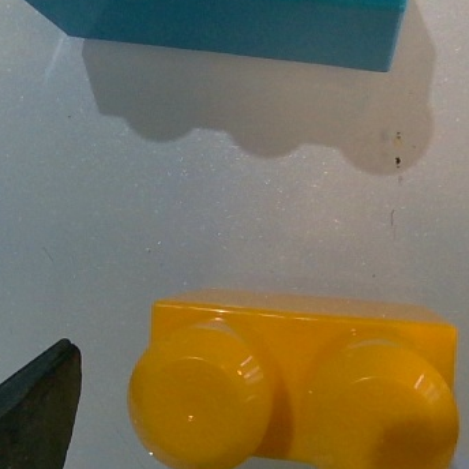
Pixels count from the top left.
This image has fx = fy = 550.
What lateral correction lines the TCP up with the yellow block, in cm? right 0.4
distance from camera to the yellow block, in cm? 9.0
